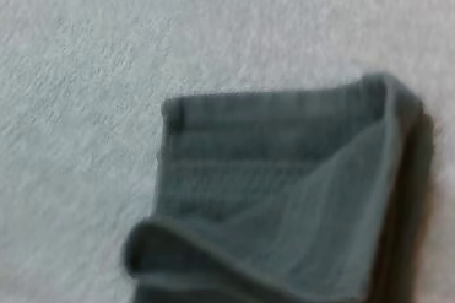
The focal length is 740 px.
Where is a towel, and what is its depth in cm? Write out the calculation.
Location: (270, 255)
Edge pixels: (156, 194), (415, 232)
Size in the image = √((415 - 156)² + (232 - 194)²) = 262 px
True size ≈ 14.3 cm
Depth = focal length × true size / size in the image = 740 × 14.3 / 262 = 40.4 cm
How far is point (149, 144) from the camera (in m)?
0.45
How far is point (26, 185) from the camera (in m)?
0.48
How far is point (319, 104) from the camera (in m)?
0.41
